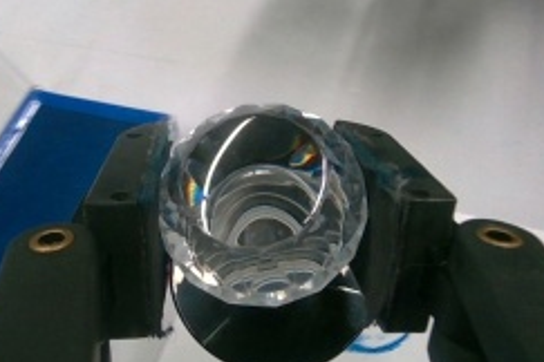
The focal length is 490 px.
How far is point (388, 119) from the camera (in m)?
0.253
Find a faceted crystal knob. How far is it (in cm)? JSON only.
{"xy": [263, 206], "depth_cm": 9.2}
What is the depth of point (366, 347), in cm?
19.6
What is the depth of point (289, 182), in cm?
9.1
